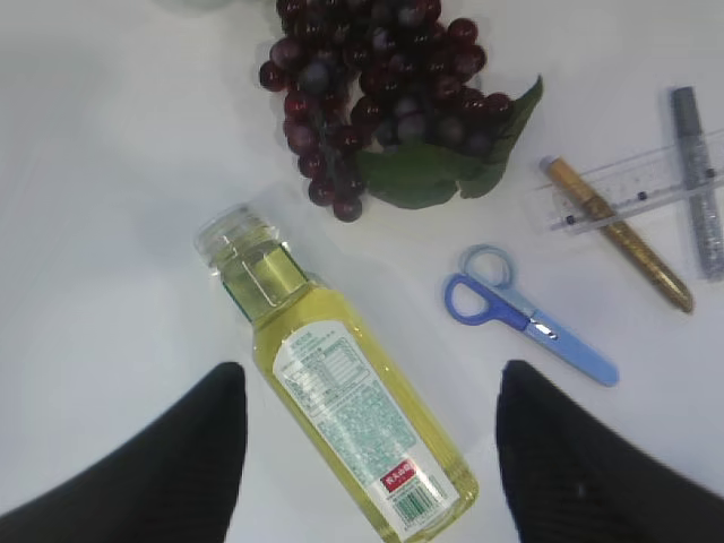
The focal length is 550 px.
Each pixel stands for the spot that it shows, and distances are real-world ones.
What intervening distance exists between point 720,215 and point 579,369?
142mm

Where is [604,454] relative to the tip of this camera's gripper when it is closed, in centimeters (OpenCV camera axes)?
(3.3, -0.2, -3.8)

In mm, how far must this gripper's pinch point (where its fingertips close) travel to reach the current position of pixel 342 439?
176

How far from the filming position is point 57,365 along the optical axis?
337 mm

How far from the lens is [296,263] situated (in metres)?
0.319

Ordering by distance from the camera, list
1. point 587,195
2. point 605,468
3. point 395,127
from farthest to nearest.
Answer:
point 587,195 → point 395,127 → point 605,468

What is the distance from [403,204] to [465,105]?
70 mm

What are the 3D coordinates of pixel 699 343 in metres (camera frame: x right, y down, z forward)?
(0.220, 0.059, 0.366)

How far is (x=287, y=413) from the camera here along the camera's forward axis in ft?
1.131

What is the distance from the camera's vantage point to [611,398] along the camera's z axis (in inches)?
14.16

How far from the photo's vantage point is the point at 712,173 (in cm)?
36.8

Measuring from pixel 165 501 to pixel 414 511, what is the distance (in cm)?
23.5

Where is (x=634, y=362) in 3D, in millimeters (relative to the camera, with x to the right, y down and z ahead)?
(175, 71, 362)

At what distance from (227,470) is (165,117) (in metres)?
0.296

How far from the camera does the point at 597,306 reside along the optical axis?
1.191 ft

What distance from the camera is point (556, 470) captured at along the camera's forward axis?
8.9 cm

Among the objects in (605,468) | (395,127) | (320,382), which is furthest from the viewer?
(395,127)

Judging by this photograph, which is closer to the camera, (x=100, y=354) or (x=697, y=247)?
(x=100, y=354)

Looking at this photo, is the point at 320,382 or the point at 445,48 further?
the point at 445,48

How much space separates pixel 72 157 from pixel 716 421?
0.442 m

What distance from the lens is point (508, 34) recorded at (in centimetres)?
37.5

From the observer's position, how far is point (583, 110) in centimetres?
37.3

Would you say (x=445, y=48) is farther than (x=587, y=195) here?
No

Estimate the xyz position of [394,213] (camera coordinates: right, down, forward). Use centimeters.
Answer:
(2.1, -2.6, 35.8)

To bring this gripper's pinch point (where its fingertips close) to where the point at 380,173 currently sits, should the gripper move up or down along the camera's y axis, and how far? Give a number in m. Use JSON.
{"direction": "up", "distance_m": 0.076}

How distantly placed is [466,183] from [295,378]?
0.142 metres

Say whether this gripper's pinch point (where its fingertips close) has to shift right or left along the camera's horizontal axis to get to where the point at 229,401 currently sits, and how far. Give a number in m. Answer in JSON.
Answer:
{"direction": "left", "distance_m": 0.027}
